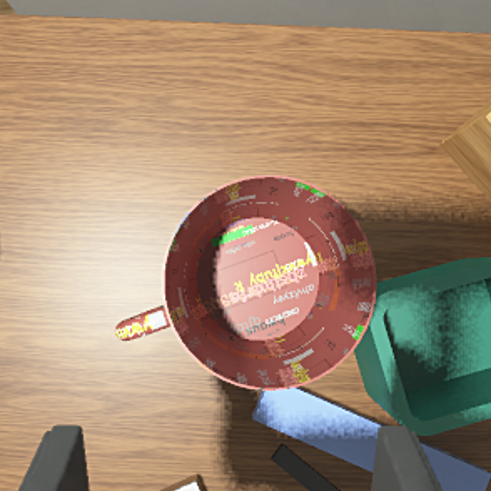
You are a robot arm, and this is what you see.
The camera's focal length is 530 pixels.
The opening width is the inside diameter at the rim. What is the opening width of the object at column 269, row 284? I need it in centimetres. 9.4 centimetres
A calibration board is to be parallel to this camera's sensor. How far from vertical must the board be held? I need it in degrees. 87°
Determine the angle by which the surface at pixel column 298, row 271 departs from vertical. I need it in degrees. 90°
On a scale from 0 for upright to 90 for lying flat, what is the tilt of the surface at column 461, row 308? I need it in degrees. 90°
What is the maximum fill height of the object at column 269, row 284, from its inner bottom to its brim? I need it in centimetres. 9.1 centimetres
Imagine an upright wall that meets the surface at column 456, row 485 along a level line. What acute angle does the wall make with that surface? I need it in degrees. 90°
